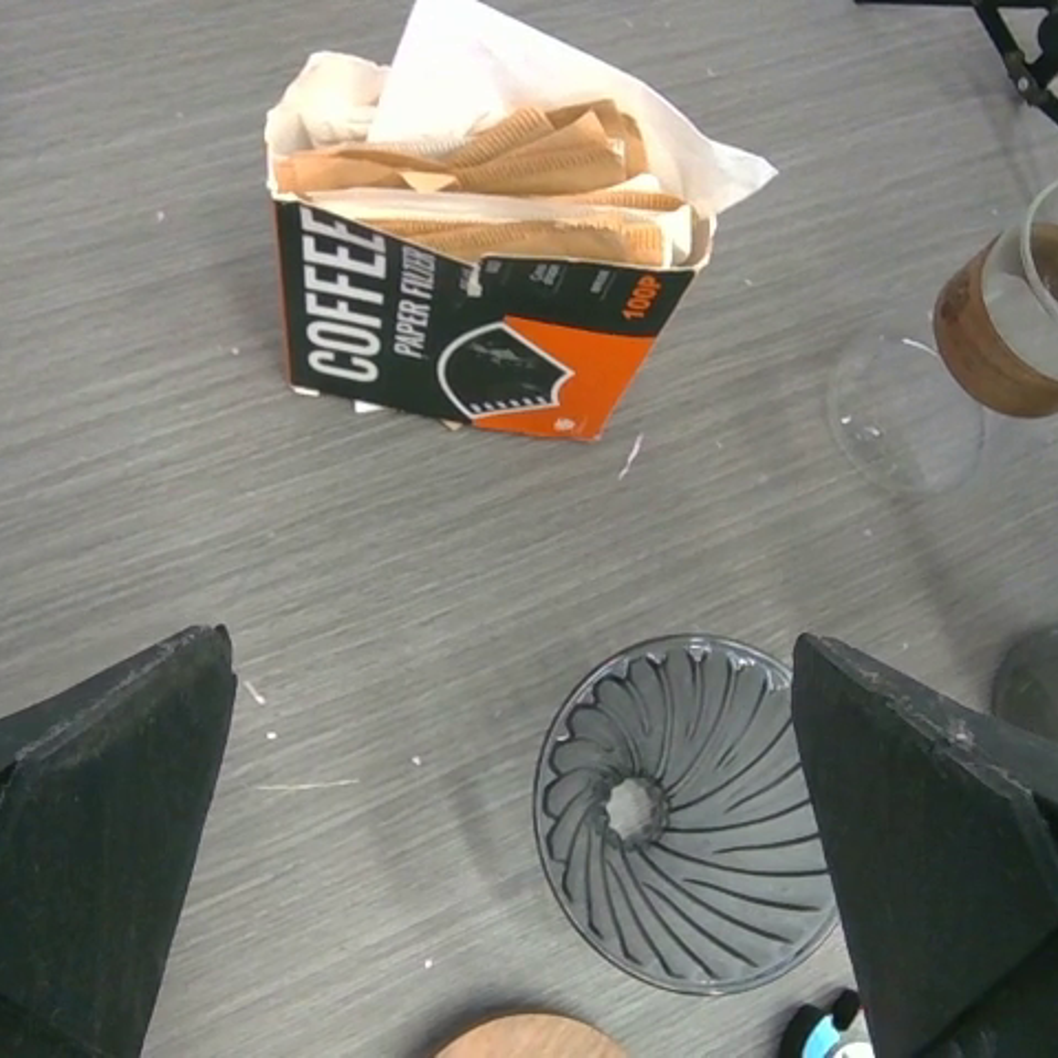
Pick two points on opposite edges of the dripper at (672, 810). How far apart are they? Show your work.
Physical span ~ 10.8 cm
Endpoints: (640, 645), (709, 995)
Span in pixels = sqrt((709 - 640)**2 + (995 - 645)**2) = 357 px
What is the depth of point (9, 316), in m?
0.390
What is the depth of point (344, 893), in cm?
35.0
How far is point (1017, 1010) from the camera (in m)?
0.082
